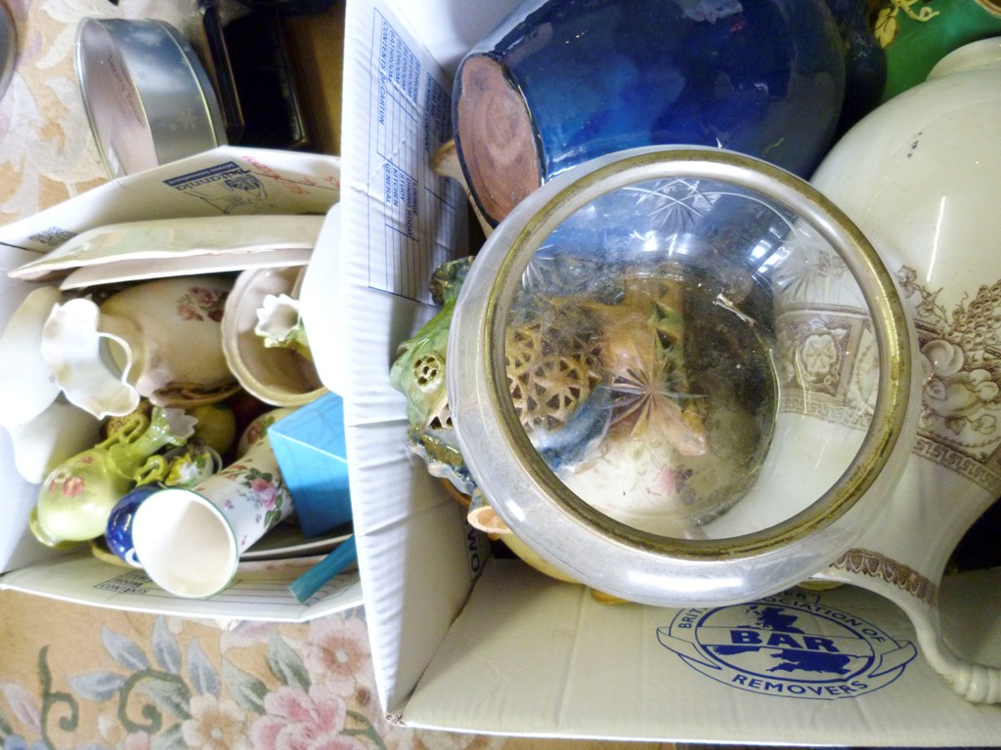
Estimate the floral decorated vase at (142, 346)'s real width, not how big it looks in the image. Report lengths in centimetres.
11.2
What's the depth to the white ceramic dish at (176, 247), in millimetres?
781
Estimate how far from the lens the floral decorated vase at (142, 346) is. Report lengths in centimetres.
84.1
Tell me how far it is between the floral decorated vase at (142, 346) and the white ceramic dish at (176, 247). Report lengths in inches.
4.6
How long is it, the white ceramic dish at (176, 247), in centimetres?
27.7
